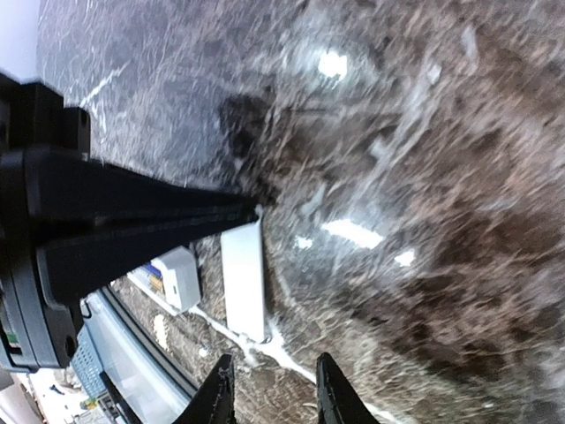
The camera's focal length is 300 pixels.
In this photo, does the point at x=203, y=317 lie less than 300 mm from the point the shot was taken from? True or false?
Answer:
True.
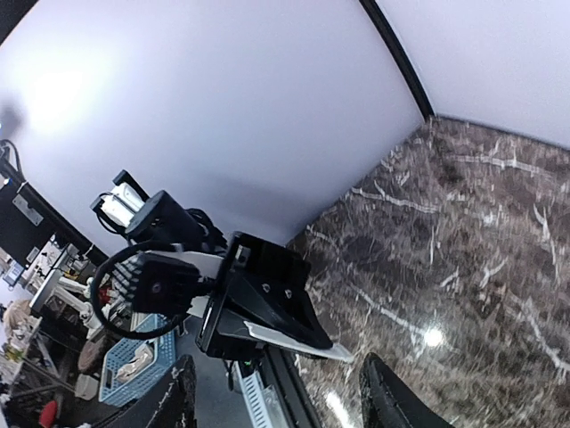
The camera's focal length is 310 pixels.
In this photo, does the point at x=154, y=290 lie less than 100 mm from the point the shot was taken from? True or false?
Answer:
False.
